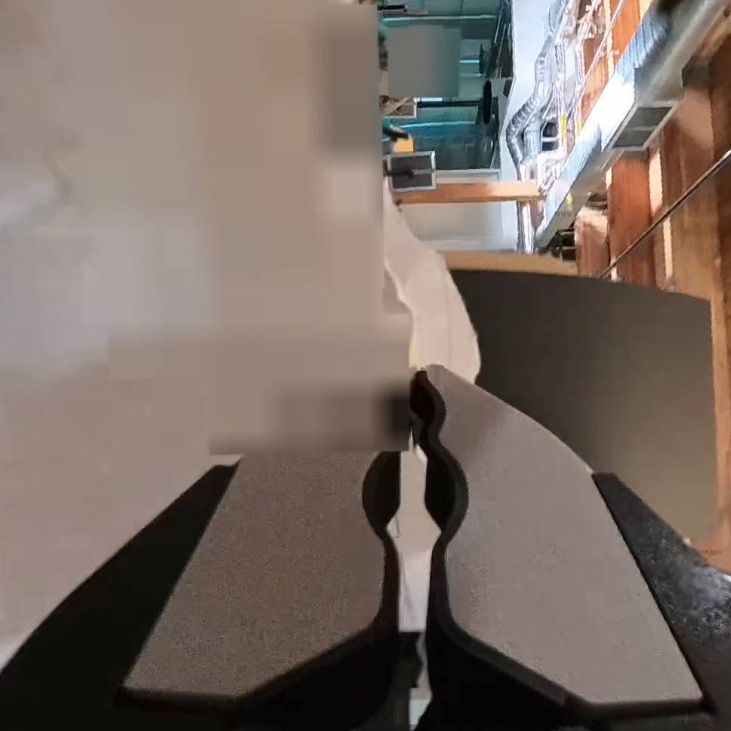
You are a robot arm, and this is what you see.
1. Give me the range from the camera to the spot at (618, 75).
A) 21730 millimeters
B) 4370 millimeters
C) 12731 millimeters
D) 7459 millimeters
B
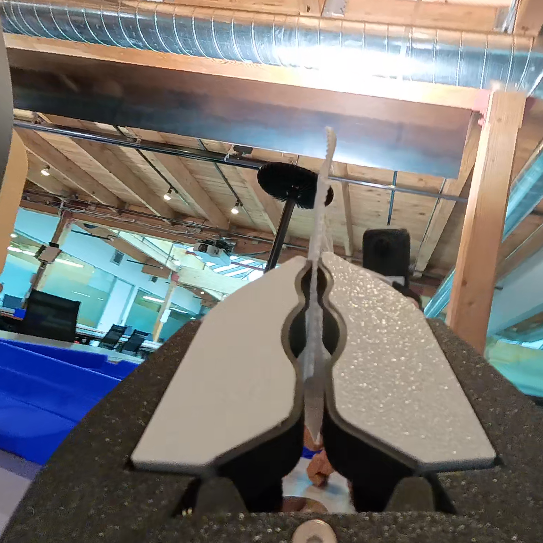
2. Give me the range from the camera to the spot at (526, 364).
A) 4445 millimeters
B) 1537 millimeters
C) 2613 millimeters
A
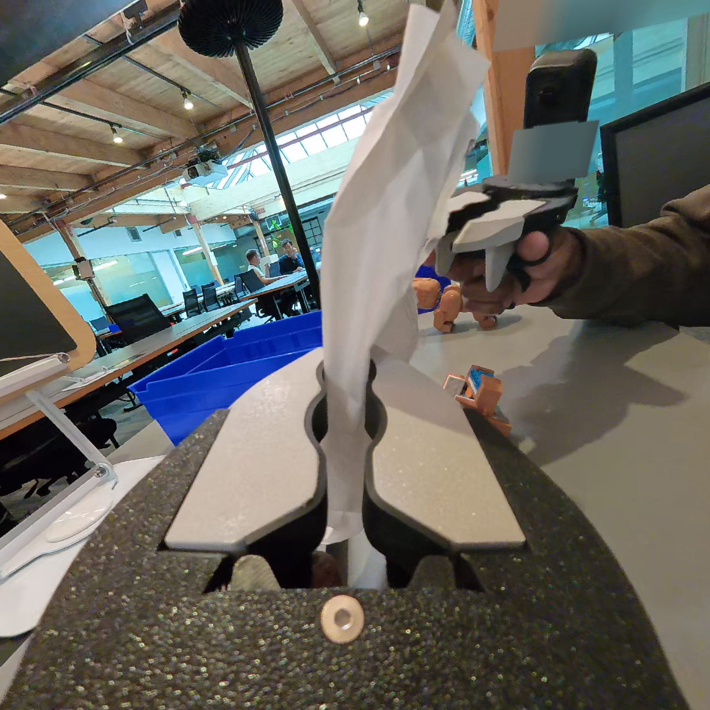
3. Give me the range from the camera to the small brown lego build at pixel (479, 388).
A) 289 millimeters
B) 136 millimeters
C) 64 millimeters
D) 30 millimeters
A
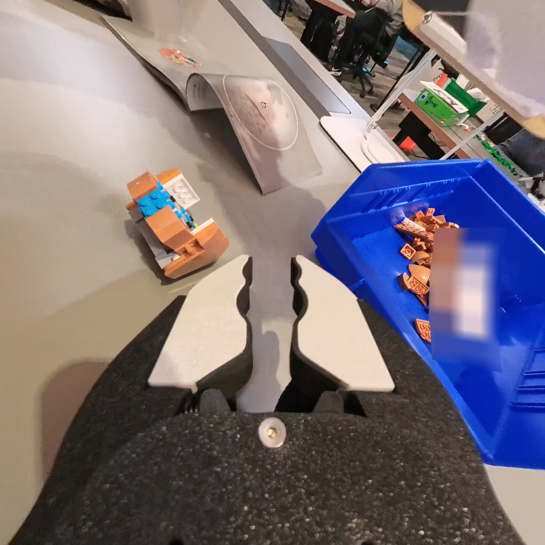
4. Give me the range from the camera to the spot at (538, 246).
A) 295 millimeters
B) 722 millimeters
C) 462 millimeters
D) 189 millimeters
A
